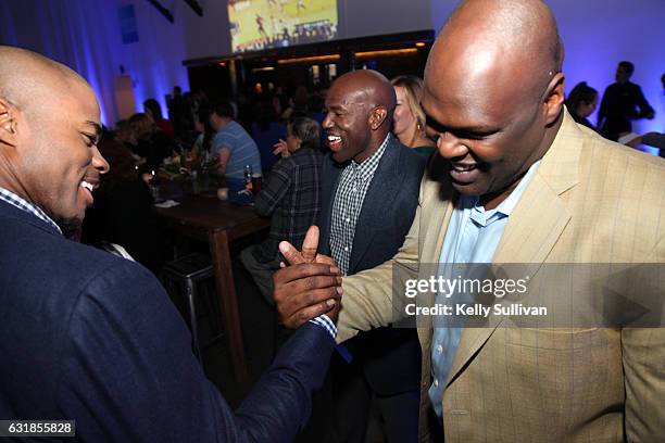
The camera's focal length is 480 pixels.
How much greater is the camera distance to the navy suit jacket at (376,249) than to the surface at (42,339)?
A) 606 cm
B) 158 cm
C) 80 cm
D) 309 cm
C
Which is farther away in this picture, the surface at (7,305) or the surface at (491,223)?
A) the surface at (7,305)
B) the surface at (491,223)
B
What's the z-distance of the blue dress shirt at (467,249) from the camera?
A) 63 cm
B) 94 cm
B
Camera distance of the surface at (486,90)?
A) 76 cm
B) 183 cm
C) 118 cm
A
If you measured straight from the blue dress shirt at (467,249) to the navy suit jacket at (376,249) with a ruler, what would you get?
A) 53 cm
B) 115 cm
A
